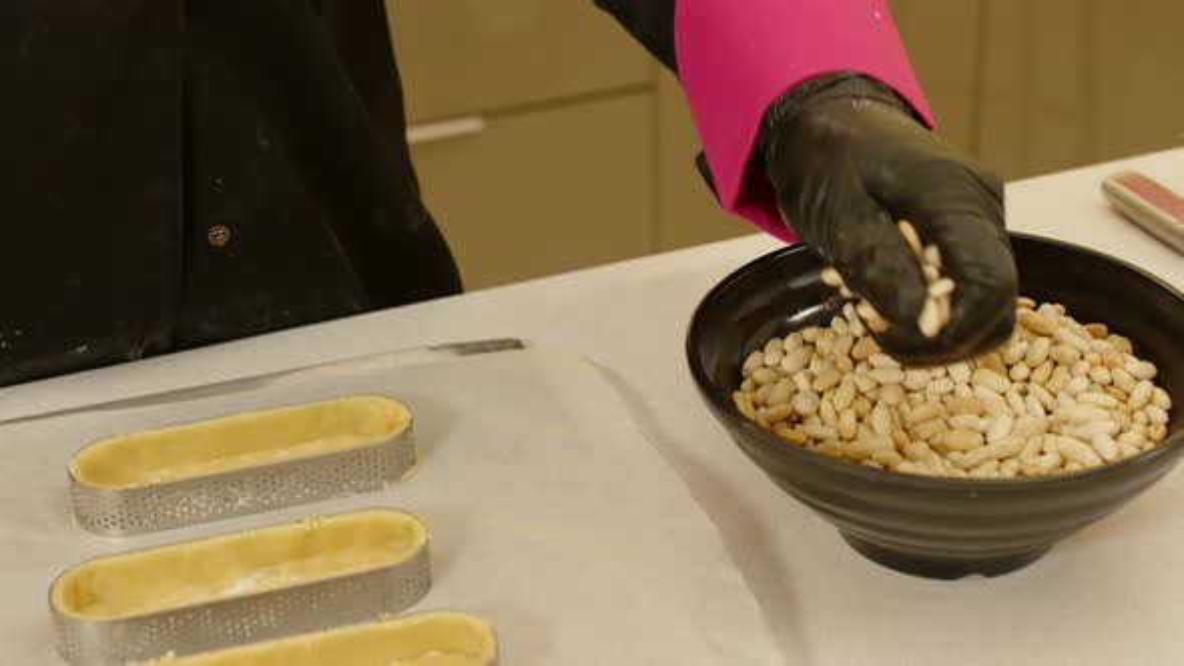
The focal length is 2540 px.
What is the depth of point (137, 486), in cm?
112.0
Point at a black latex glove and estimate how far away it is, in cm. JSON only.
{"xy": [885, 185], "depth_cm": 100.7}
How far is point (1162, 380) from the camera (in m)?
1.12
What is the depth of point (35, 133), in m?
1.23
